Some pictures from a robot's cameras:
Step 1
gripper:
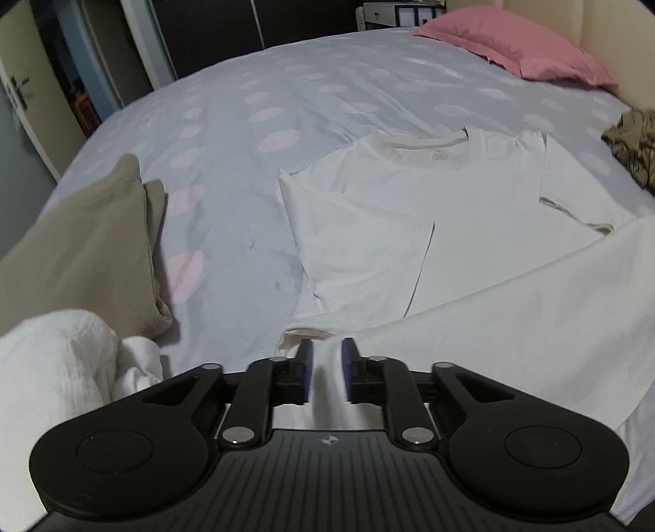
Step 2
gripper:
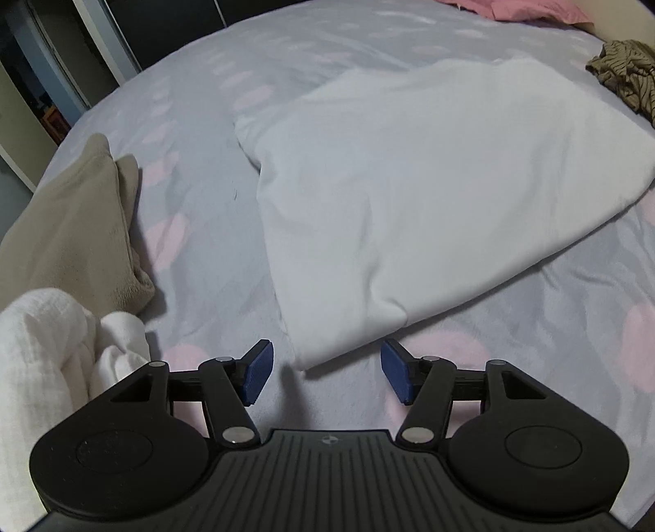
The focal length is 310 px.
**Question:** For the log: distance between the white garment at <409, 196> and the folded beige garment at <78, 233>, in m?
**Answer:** 0.295 metres

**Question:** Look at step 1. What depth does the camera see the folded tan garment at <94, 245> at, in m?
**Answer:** 0.260 metres

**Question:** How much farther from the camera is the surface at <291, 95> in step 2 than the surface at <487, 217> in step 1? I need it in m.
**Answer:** 0.075 metres

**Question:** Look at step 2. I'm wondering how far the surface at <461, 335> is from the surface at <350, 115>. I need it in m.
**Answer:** 0.269 metres

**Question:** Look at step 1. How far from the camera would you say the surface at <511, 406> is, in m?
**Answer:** 0.063 metres

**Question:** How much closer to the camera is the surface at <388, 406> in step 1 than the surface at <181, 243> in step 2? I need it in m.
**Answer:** 0.183 metres

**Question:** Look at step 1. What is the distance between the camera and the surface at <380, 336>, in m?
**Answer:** 0.208 metres

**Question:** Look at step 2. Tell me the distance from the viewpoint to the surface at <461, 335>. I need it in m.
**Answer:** 0.167 metres

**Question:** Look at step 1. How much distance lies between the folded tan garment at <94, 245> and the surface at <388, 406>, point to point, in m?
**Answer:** 0.339 metres

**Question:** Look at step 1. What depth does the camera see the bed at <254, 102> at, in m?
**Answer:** 0.611 metres

